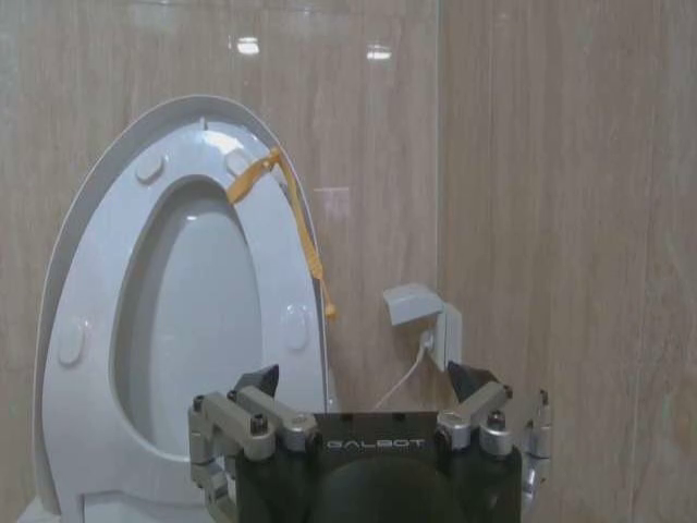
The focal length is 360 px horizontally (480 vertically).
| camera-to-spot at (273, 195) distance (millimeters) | 444 |
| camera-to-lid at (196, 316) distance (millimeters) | 453 |
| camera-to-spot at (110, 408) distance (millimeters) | 398 |
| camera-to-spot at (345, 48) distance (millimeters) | 726 |
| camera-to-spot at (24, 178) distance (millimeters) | 654 |
